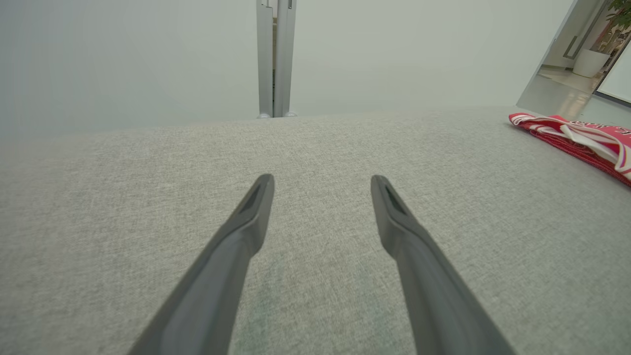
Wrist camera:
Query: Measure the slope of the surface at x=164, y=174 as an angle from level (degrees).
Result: 0
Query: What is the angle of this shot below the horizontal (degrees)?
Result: 37
